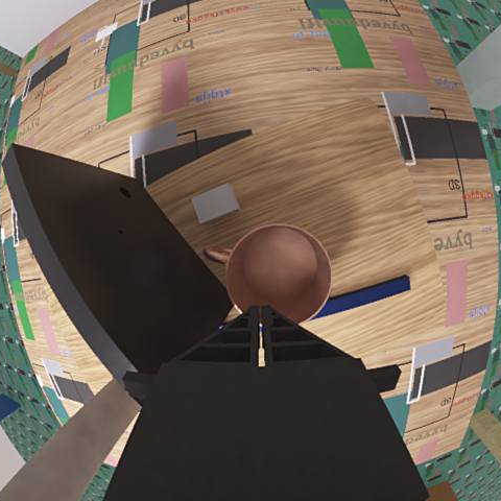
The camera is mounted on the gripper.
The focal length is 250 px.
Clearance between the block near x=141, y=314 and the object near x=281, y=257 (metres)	0.024
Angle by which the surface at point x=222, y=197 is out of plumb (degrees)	90
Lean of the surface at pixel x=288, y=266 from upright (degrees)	90
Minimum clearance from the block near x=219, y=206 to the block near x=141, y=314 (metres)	0.034
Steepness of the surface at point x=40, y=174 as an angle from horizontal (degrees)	90
